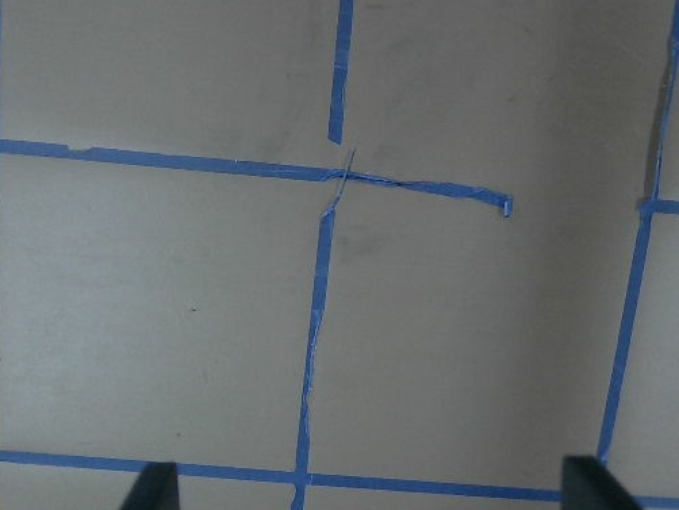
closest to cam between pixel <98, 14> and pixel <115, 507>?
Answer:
Pixel <98, 14>.
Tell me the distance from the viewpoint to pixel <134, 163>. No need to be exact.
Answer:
449 millimeters.
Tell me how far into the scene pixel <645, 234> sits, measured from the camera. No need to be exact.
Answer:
480 millimeters.
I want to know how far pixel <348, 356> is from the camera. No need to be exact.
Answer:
484 millimeters.
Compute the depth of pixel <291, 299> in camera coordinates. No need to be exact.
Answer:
473 millimeters.
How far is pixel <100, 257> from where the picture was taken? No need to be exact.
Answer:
459 millimeters.
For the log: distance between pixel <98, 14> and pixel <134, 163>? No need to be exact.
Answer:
105 millimeters.
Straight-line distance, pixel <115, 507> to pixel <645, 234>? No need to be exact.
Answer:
463 millimeters.
